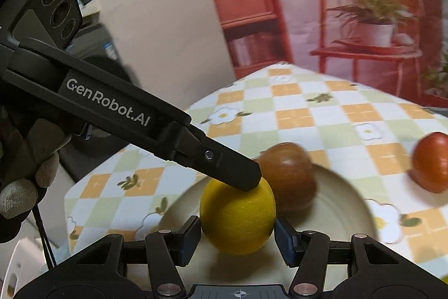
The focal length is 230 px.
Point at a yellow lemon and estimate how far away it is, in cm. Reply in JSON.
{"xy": [237, 219], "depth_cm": 12.8}
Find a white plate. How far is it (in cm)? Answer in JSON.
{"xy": [338, 212], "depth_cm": 19.8}
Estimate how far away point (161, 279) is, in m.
0.061
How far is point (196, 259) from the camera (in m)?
0.200
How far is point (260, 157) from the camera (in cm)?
21.6
